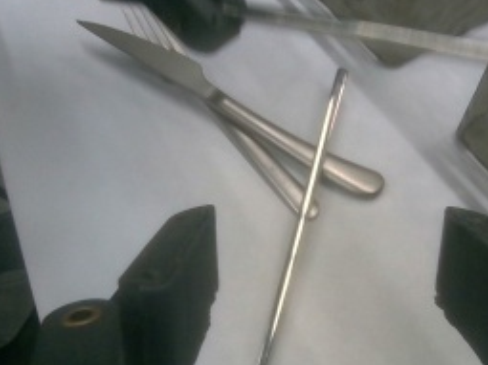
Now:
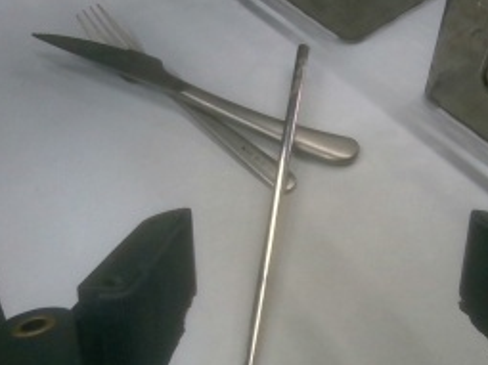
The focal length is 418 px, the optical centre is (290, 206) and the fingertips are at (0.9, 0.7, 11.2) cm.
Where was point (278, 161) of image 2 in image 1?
[305, 185]
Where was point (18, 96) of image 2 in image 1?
[59, 84]
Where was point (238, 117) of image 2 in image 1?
[269, 135]
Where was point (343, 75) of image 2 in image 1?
[378, 101]
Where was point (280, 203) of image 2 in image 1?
[303, 228]
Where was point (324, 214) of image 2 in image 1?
[343, 246]
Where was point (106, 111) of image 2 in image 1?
[143, 111]
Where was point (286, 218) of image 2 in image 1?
[307, 245]
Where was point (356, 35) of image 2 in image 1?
[396, 60]
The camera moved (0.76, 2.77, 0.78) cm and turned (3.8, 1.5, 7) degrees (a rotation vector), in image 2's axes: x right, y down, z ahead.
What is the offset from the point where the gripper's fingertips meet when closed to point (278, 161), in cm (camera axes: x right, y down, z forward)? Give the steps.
In image 1: (305, 185)
Lens distortion: small
Corrected for the turn = (305, 185) rotated by (-3.8, -1.5, -7) degrees = (293, 212)
Shift in y = 212 − 161 = 51 px
Pixels from centre = 212 − 206 = 6 px
Depth = (focal length × move down − pixels from centre × move ahead) ÷ shift = (418 × 2.77 − 6 × 0.78) ÷ 51 = (1157.86 − 4.68) ÷ 51 = 1153.18 ÷ 51 = 22.6 cm
Right of the camera = (x − centre x) × depth ÷ focal length = (278 − 290) × 22.6 ÷ 418 = -0.6 cm
Down from the camera = (y − centre y) × depth ÷ focal length = (161 − 206) × 22.6 ÷ 418 = -2.4 cm
From the fingertips = (right, down, depth) − fingertips = (-0.6, -2.4, 22.6) − (0.9, 0.7, 11.2) = (-1.5, -3.1, 11.4) cm
Between the fingers? no
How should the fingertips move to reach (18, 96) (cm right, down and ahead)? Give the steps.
In image 1: (59, 84)
Lens distortion: small
Corrected for the turn = (59, 84) rotated by (-3.8, -1.5, -7) degrees = (37, 141)
Shift in y = 141 − 96 = 45 px
Pixels from centre = 141 − 206 = -65 px
Depth = (focal length × move down − pixels from centre × move ahead) ÷ shift = (418 × 2.77 − (-65) × 0.78) ÷ 45 = (1157.86 − (-50.7)) ÷ 45 = 1208.56 ÷ 45 = 26.9 cm
Right of the camera ≈ -17.7 cm
Down from the camera ≈ -7.2 cm
From the fingertips = (right, down, depth) − fingertips = (-17.7, -7.2, 26.9) − (0.9, 0.7, 11.2) = (-18.6, -7.9, 15.7) cm
Between the fingers? no
